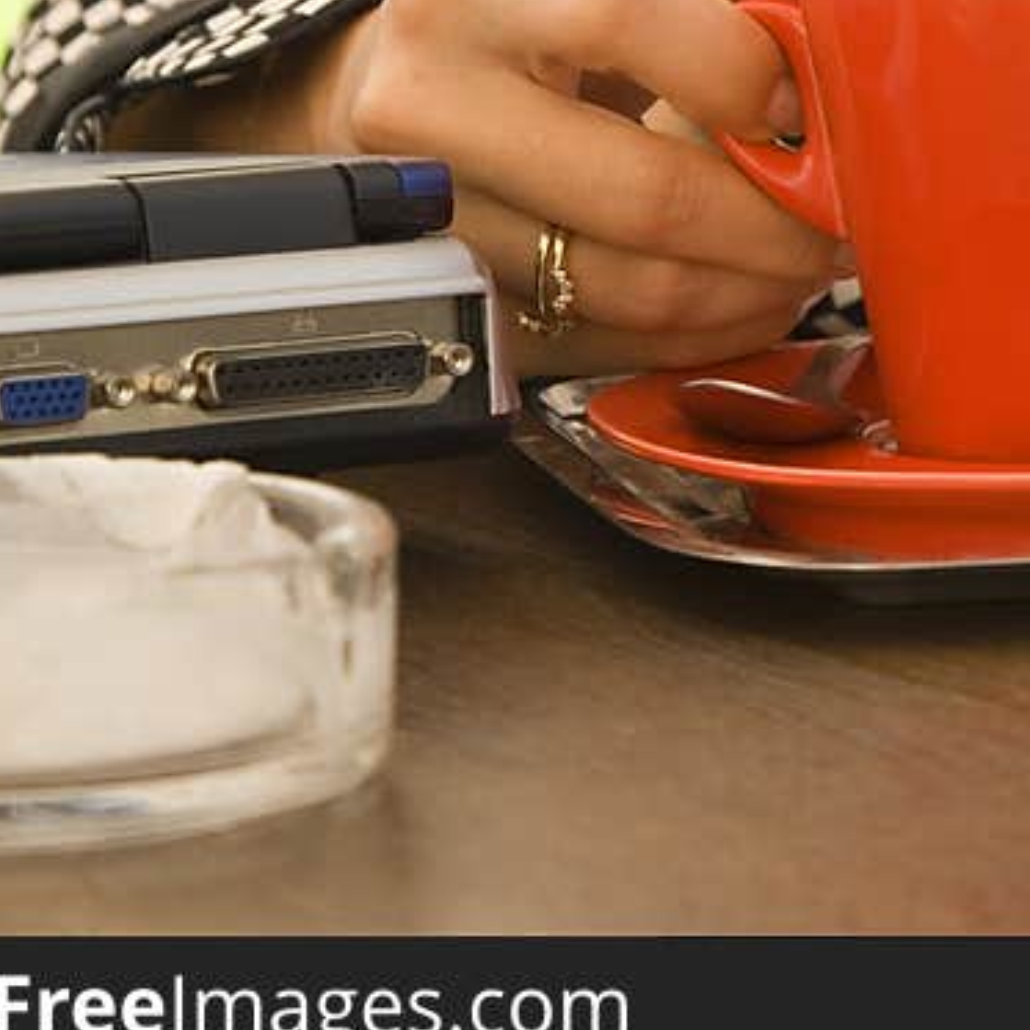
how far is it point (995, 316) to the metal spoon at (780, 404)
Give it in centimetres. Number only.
4.8
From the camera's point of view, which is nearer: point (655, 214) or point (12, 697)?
point (12, 697)
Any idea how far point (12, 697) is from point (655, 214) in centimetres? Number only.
25.4
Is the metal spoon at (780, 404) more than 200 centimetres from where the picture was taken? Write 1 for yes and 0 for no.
0
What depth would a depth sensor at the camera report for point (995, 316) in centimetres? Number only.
85.1
